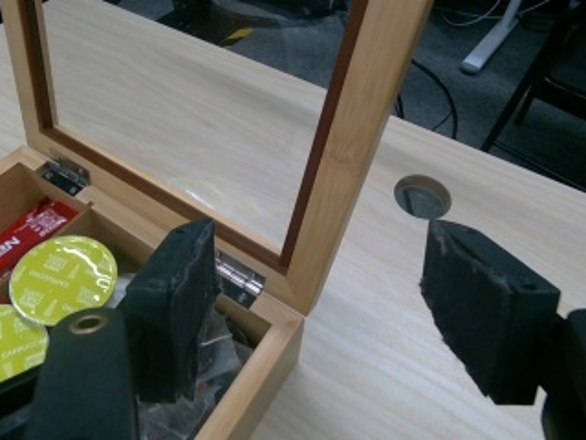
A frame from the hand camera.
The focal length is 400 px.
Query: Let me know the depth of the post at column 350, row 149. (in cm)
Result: 15.6
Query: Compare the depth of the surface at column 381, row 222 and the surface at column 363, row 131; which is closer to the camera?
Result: surface at column 363, row 131
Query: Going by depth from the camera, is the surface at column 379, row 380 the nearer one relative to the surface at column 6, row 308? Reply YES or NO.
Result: NO
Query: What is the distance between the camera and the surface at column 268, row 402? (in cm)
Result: 23.4
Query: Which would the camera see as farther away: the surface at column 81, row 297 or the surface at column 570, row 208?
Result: surface at column 570, row 208
